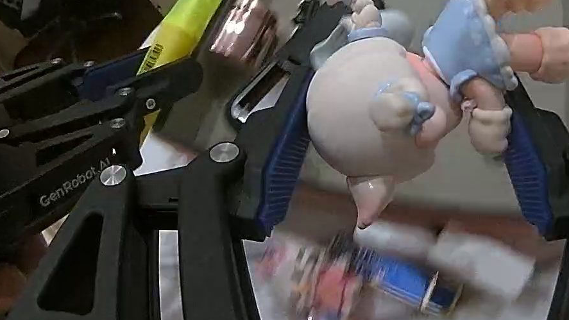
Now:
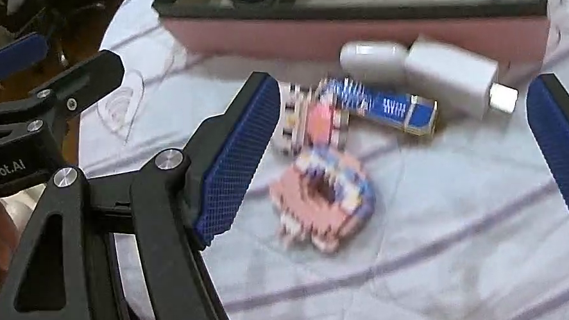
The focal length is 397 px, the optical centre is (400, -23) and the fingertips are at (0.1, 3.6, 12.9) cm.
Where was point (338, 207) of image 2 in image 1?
out of view
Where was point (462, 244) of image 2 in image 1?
out of view
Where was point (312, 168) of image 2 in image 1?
out of view
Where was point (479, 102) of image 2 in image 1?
[508, 297]
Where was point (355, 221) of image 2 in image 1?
out of view
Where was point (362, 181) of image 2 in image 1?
out of view
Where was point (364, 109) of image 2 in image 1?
[380, 280]
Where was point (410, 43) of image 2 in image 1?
[437, 229]
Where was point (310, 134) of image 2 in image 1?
[320, 298]
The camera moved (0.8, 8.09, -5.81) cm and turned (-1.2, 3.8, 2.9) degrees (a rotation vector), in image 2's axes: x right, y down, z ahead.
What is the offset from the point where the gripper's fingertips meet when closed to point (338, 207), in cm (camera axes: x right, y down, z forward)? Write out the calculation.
Same point in image 1: out of view, so can't triangulate
Estimated depth ≈ 18.0 cm
Right of the camera ≈ -3.2 cm
Down from the camera ≈ 12.0 cm
Offset = (right, down, depth) - fingertips = (-3.2, 12.0, 18.0) - (0.1, 3.6, 12.9) = (-3.3, 8.4, 5.1) cm
Between the fingers? no
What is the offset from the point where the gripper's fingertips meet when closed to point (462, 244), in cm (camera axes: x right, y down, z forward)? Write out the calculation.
Same point in image 1: out of view, so can't triangulate
Estimated depth ≈ 17.1 cm
Right of the camera ≈ 3.2 cm
Down from the camera ≈ 13.9 cm
Offset = (right, down, depth) - fingertips = (3.2, 13.9, 17.1) - (0.1, 3.6, 12.9) = (3.1, 10.3, 4.2) cm
Between the fingers? no
